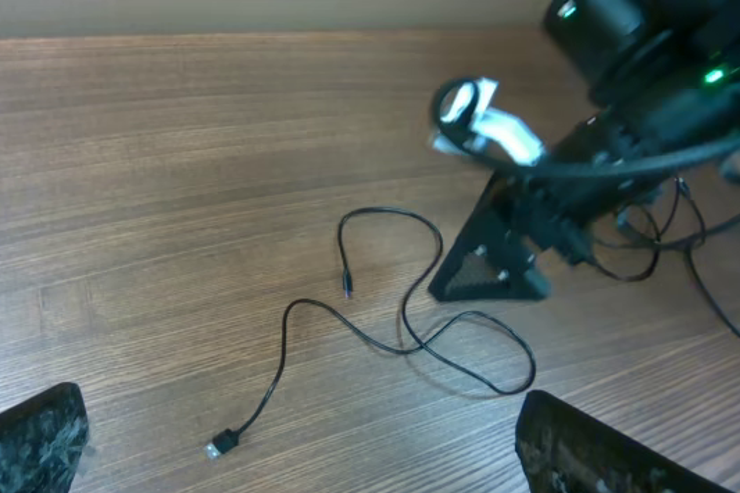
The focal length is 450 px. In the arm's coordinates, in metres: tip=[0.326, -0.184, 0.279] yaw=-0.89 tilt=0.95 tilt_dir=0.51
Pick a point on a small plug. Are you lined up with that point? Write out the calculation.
Small plug: pixel (225, 442)
Going straight down, the gripper lands at: (218, 459)
Error right in the picture ≈ 0.003 m
Error up in the picture ≈ 0.012 m
Picture right, in the arm's axes = (cos(yaw), sin(yaw)) = (cos(-0.89), sin(-0.89)) = (0.629, -0.777)
Picture up, in the arm's axes = (-sin(yaw), cos(yaw)) = (0.777, 0.629)
Move = error right × picture right + error up × picture up = 0.003 × (0.629, -0.777) + 0.012 × (0.777, 0.629) = (0.011, 0.005) m
Target = tip + move = (0.326, -0.184) + (0.011, 0.005) = (0.337, -0.179) m
Distance to move = √(0.011² + 0.005²) = 0.012 m
Lined up (within 0.02 m)? 0.012 < 0.02, so yes
